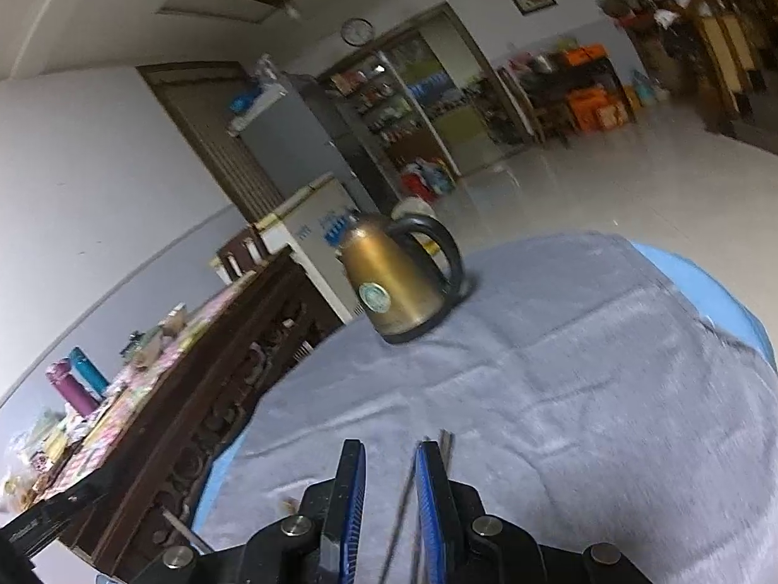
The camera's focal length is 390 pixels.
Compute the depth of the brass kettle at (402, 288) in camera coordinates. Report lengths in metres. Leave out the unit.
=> 0.616
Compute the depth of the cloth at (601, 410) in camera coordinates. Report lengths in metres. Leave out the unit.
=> 0.339
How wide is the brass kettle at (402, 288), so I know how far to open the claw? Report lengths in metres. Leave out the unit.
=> 0.182
